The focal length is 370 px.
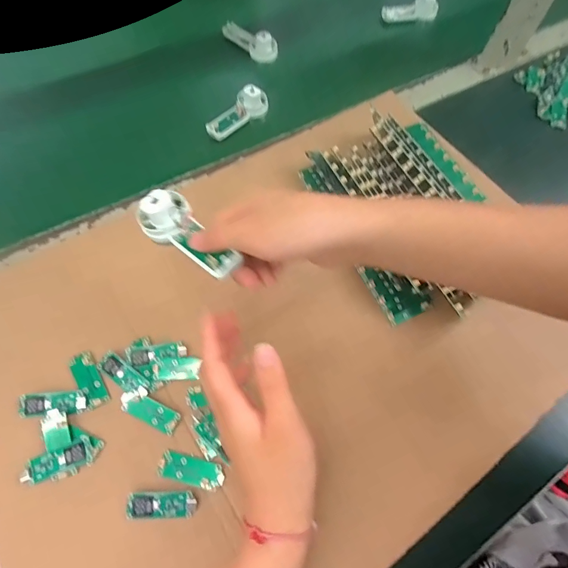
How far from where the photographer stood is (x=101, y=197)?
0.642 m

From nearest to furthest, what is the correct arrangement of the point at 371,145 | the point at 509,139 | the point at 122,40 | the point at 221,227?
the point at 221,227 → the point at 371,145 → the point at 509,139 → the point at 122,40

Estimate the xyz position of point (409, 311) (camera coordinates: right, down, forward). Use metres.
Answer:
(0.124, 0.027, 0.367)

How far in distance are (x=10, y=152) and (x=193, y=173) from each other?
0.320m

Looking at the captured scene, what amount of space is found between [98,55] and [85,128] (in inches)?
4.91

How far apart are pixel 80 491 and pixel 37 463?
63mm

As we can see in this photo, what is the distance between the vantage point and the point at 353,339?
1.179 feet

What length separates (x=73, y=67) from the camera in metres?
0.609

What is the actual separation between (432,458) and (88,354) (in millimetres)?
312

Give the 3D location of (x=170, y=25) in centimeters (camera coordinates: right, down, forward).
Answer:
(-19.6, -44.7, 64.5)

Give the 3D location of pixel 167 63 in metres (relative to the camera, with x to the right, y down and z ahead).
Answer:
(-0.207, -0.391, 0.663)

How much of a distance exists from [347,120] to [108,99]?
453mm

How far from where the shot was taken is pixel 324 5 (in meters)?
0.799

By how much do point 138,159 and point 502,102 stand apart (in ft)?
1.944

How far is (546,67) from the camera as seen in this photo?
55.6 centimetres

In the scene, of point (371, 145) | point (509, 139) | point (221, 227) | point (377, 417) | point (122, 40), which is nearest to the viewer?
point (221, 227)

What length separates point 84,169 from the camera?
625 millimetres

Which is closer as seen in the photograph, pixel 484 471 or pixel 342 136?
pixel 484 471

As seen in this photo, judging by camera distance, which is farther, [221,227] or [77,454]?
[77,454]

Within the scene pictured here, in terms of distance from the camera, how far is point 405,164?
14.64 inches

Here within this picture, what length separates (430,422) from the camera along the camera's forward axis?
0.334 metres

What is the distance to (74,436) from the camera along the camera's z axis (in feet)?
0.981

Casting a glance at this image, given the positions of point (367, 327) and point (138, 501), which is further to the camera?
point (367, 327)
